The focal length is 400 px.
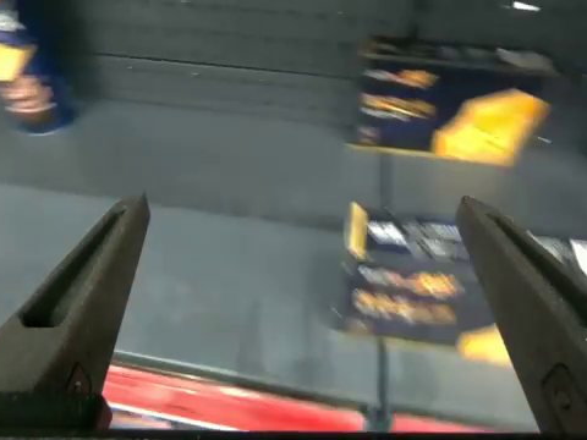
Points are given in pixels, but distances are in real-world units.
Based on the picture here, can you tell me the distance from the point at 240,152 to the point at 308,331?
0.204 meters

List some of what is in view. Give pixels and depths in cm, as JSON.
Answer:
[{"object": "pegboard", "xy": [254, 88], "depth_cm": 45.3}]

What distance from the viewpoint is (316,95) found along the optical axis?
0.448 meters

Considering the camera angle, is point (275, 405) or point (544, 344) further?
point (275, 405)

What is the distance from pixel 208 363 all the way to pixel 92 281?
8.76 inches

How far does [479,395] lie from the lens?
0.277 metres

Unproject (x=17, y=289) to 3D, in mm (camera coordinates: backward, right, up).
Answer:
(-314, -224, -56)

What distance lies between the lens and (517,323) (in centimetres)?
9.4

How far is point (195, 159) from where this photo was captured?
1.341 ft

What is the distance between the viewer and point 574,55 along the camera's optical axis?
15.15 inches

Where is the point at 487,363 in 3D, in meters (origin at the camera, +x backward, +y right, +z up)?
(-0.291, 0.138, -0.103)

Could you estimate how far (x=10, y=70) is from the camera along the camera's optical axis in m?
0.365

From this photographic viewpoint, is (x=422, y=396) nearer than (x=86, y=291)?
No

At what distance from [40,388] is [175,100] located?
0.447m

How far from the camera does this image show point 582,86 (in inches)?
15.97

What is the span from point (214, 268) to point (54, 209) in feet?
0.553

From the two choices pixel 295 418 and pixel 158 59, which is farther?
pixel 158 59

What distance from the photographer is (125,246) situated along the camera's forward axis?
3.95 inches
